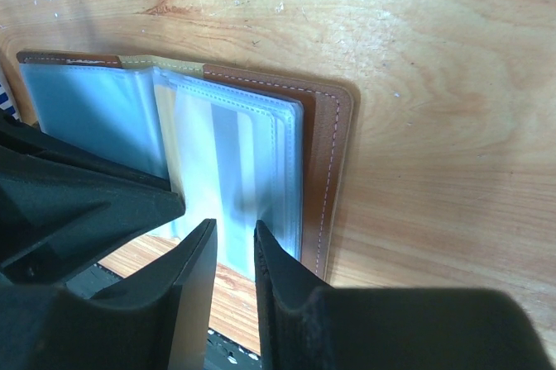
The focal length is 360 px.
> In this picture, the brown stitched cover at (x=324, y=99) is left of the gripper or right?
I'd say right.
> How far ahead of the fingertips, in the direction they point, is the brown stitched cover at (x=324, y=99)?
Looks like 1.4 centimeters.
